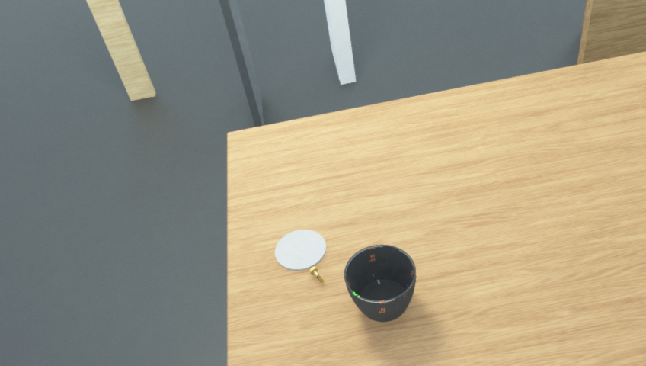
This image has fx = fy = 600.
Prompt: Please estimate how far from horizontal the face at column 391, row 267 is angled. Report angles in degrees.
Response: 76

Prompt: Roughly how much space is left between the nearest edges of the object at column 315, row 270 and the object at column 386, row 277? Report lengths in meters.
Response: 0.061

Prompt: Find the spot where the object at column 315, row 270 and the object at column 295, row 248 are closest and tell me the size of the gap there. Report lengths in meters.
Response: 0.012

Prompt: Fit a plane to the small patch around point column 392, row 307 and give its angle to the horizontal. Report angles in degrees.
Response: 82

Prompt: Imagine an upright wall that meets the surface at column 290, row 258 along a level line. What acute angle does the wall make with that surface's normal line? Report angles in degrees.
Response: 0

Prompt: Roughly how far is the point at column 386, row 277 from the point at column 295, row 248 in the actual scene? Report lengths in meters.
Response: 0.177

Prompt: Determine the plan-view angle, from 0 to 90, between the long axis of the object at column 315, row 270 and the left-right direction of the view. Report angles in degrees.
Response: 58

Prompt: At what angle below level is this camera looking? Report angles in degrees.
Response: 42

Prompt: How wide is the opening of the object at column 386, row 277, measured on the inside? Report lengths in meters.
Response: 0.104

